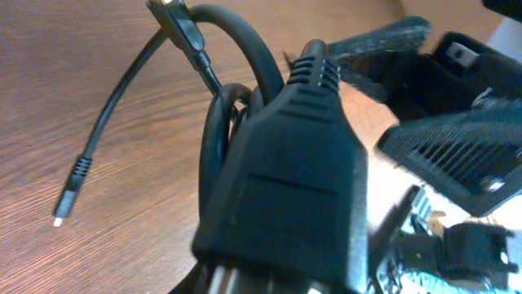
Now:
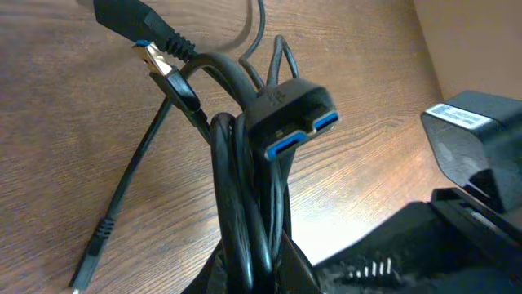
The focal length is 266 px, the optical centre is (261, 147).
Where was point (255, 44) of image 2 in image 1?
out of view
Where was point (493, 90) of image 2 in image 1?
[457, 21]
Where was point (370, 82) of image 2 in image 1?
[321, 17]
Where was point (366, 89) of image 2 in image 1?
[316, 24]
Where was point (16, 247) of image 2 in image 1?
out of view
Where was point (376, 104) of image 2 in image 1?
[327, 38]
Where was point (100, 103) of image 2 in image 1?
[43, 26]
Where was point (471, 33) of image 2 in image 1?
out of view
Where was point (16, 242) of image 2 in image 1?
out of view
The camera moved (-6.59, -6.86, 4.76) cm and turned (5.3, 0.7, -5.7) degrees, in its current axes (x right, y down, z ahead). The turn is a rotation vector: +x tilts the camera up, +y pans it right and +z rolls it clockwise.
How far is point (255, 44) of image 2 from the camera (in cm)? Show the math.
Same point in image 1: out of view, so can't triangulate
Depth by eye ≈ 29.0 cm
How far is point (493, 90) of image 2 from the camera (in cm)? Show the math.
Same point in image 1: (457, 21)
Lens distortion: small
Corrected for the turn = (457, 21) rotated by (-5.3, -0.7, 5.7) degrees = (455, 70)
Disparity in x = 455 − 493 = -38 px
Pixels from centre = 455 − 261 = 194 px
Depth = (focal length × move right − pixels from centre × move ahead) / disparity = (266 × (-6.59) − 194 × 4.76) / (-38) = (-1752.94 − 923.44) / (-38) = -2676.38 / (-38) = 70.4 cm
